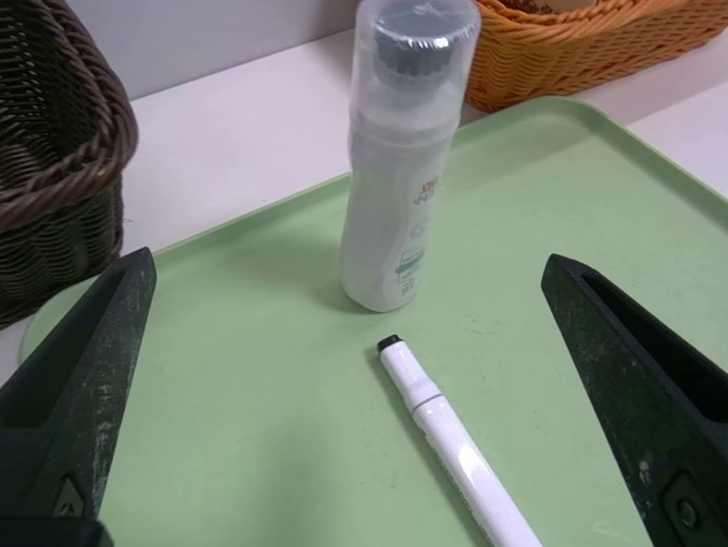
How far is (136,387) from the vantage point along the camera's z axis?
0.803 ft

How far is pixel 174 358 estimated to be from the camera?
256 millimetres

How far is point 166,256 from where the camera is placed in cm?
28.3

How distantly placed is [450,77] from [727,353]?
8.10 inches

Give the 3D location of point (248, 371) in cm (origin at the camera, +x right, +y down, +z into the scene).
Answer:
(-5.7, 4.8, 25.4)

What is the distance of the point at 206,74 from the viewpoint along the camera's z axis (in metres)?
0.411

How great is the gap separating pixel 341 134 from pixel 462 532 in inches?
10.31

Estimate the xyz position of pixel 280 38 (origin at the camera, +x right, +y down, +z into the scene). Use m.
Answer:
(-0.069, -0.191, 0.425)

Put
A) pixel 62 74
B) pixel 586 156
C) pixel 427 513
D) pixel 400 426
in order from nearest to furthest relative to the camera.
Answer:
pixel 427 513 → pixel 400 426 → pixel 62 74 → pixel 586 156

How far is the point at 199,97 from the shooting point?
1.293ft

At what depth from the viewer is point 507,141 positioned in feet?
1.194

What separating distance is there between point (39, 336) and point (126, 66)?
0.219m

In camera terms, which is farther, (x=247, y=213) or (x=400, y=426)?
(x=247, y=213)

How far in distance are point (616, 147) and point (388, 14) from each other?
0.249 meters

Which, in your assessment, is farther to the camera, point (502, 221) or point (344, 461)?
point (502, 221)

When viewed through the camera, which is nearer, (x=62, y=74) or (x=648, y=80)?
(x=62, y=74)

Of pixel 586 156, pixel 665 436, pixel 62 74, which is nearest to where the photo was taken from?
pixel 665 436

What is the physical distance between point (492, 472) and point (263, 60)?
0.357 meters

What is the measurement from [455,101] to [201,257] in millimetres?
173

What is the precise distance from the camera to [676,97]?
404mm

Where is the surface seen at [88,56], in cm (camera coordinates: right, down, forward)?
(-13.2, -10.4, 23.8)

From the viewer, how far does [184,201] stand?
0.326 meters

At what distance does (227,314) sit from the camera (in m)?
0.273
